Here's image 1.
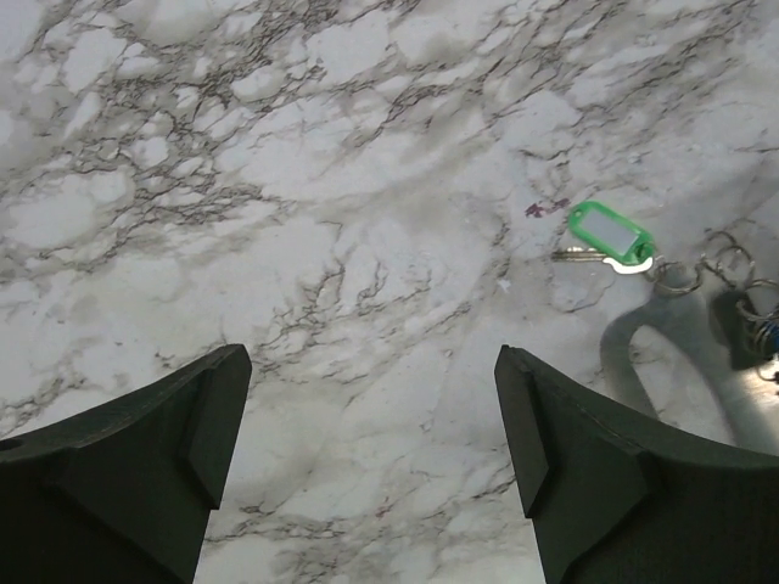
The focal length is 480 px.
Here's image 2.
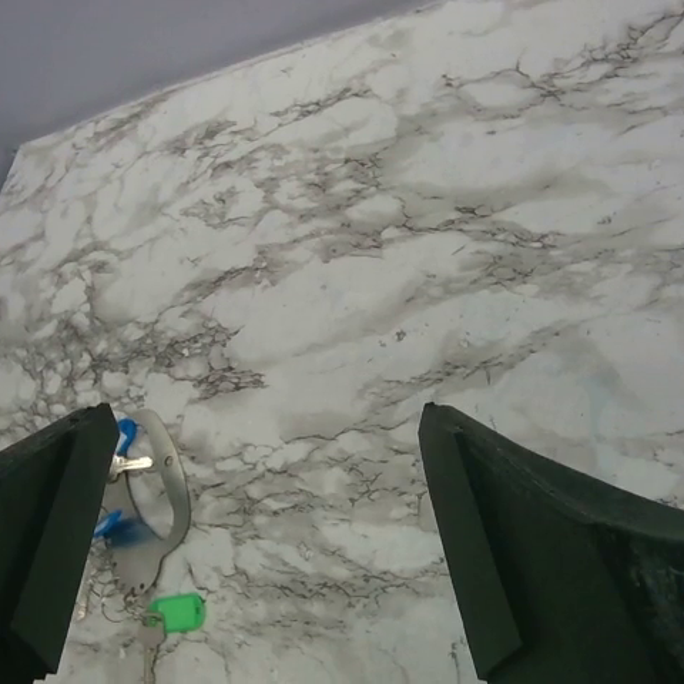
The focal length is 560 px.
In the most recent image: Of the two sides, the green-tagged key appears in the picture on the left.
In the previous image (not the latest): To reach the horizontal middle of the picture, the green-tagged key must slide left.
